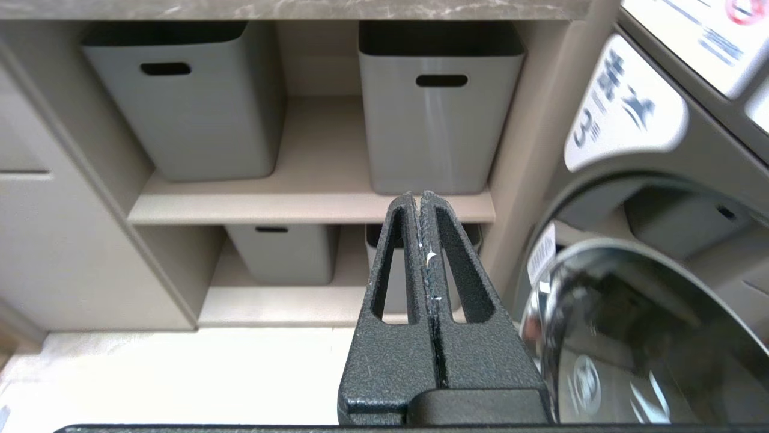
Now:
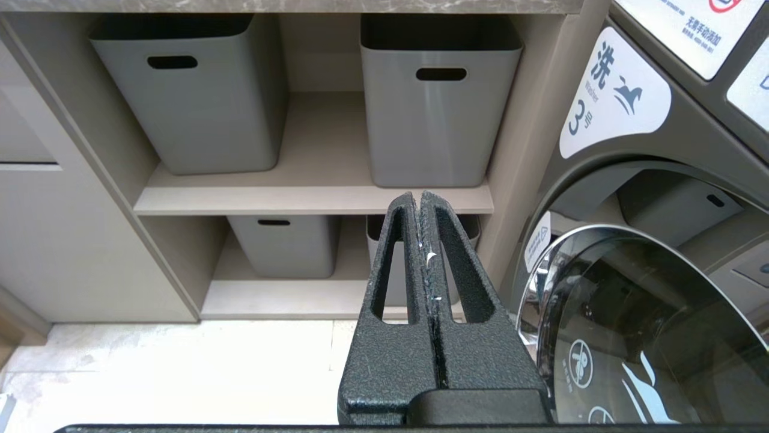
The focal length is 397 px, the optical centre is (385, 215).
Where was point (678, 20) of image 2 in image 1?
[694, 30]
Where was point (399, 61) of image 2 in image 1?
[398, 67]
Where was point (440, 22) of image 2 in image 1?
[440, 28]
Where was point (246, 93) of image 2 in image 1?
[242, 100]
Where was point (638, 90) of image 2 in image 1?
[649, 103]
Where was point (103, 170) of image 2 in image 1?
[96, 179]
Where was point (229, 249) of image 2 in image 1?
[227, 257]
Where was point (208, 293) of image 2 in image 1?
[206, 301]
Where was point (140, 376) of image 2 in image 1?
[136, 386]
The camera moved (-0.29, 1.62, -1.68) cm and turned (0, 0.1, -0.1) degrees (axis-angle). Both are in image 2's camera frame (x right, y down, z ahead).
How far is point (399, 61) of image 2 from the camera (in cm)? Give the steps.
In image 1: (398, 67)
Lens distortion: small
Without the rotation = (398, 67) rotated by (0, -0.1, 0.1) degrees = (398, 67)
Shift in y = 67 - 61 = 6 px, too small to triangulate
Depth by eye ≈ 60.2 cm
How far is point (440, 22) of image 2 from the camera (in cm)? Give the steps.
In image 1: (440, 28)
Lens distortion: small
Without the rotation = (440, 28) rotated by (0, -0.1, 0.1) degrees = (440, 28)
Shift in y = 28 - 22 = 6 px, too small to triangulate
Depth by eye ≈ 78.2 cm
